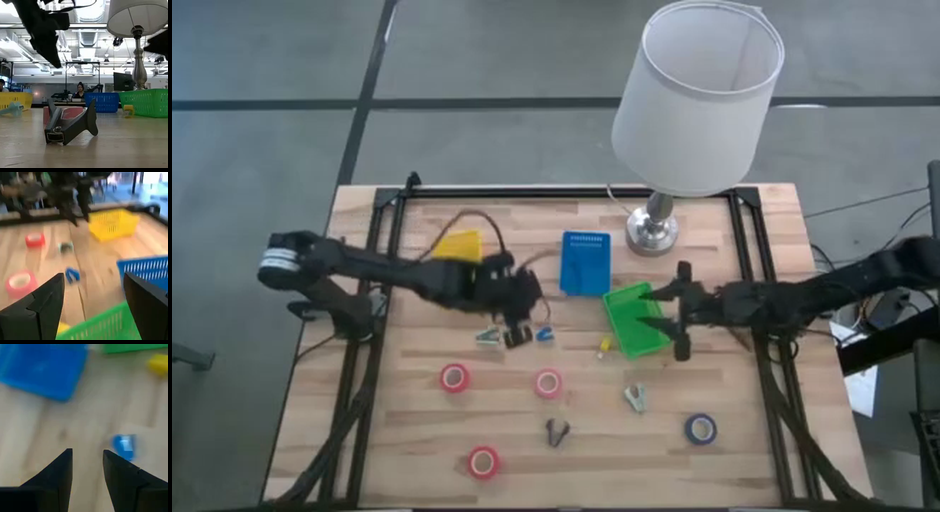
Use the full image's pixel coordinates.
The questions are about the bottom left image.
- Okay, the point at column 146, row 372 versus the point at column 108, row 493: which one's closer to the camera?
A) the point at column 108, row 493
B) the point at column 146, row 372
- A)
- Camera distance of the small blue staple remover seen at column 124, row 446?
A) 21.6 cm
B) 10.0 cm
- A)
- What distance is the point at column 149, row 382 from the camera at?
A) 24.0 cm
B) 15.5 cm
- A)
- Based on this photo, what's the distance between the point at column 146, row 372 and the small blue staple remover seen at column 124, row 446?
A) 12.3 cm
B) 19.0 cm
- A)
- What distance separates the point at column 166, row 357 from the camera?
A) 15.3 cm
B) 23.8 cm
- B)
- how far away is the point at column 166, row 374 from the camera in this shot
A) 5.8 cm
B) 24.1 cm
C) 49.3 cm
D) 11.8 cm
- B)
- Tell me how far into the scene the point at column 149, row 432 sits, measured from the camera.
A) 31.9 cm
B) 22.4 cm
- B)
